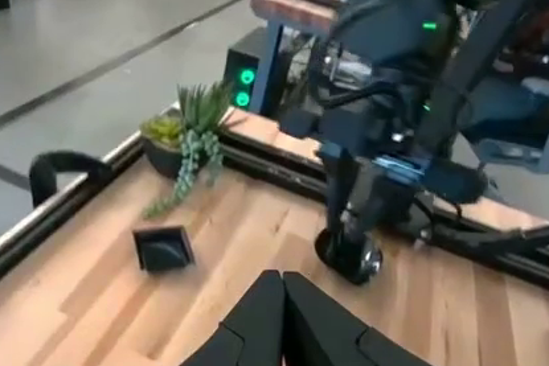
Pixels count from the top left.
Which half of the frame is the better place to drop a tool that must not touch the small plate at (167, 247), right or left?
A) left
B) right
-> B
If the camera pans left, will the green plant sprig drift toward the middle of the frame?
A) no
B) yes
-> B
